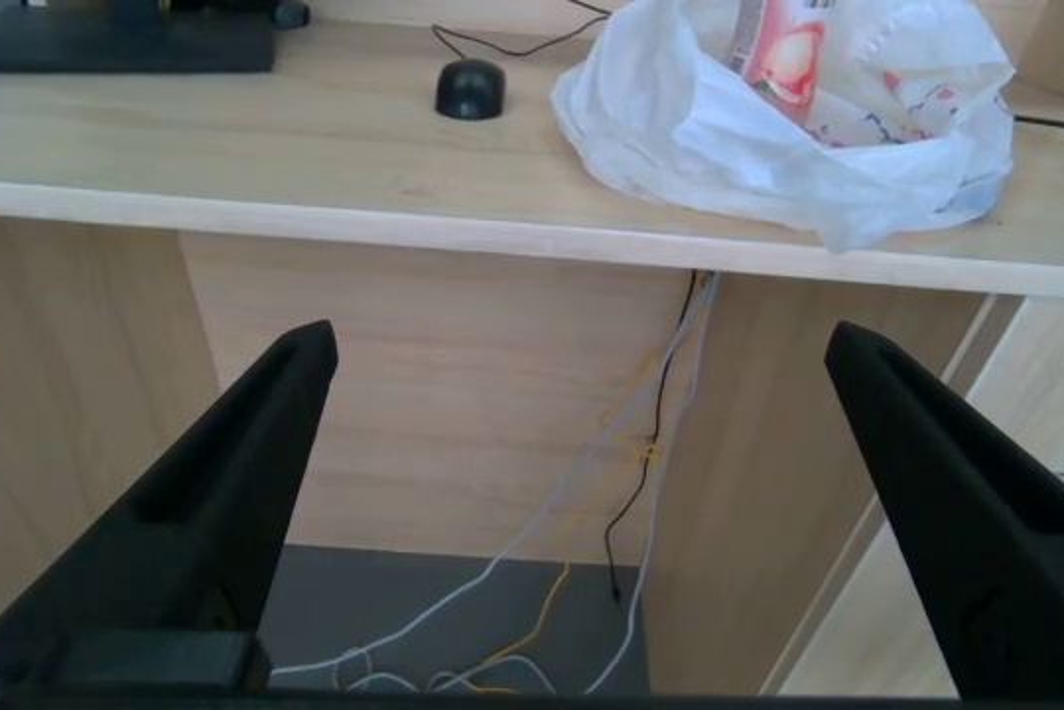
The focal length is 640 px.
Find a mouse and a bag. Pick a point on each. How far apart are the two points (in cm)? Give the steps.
Mouse: at (471, 77), depth: about 46.1 cm
Bag: at (897, 160), depth: about 30.2 cm
Offset in the image plane: about 24.4 cm
Depth offset = 46.1 - 30.2 = 15.9 cm
Distance = sqrt(offset in the image plane^2 + depth offset^2) = sqrt(24.4^2 + 15.9^2) = 29.1 cm
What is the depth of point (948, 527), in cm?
9.2
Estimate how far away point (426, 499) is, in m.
1.142
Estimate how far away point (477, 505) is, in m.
1.143
